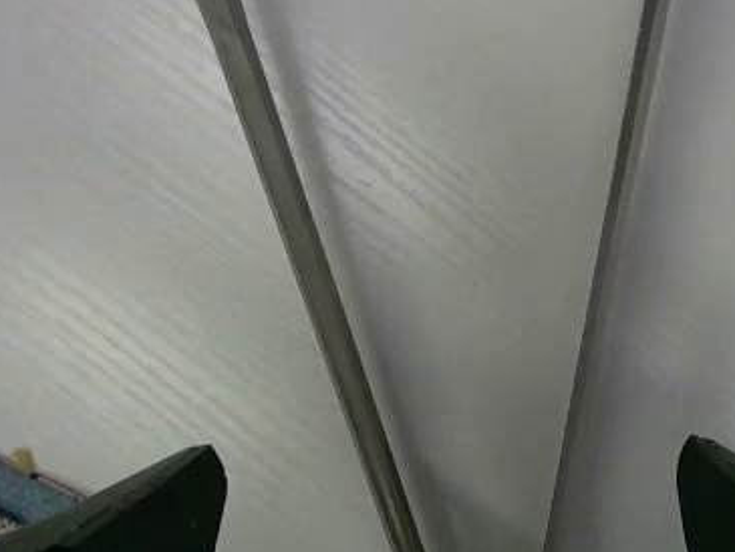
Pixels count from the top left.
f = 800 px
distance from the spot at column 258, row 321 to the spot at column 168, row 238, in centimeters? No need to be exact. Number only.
3
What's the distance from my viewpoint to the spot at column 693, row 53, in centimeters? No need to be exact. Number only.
19
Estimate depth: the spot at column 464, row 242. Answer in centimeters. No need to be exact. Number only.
20
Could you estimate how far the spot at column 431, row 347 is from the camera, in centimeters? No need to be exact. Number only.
21
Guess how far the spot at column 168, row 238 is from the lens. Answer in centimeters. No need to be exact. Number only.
23
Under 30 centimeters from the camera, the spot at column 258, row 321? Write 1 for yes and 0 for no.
1
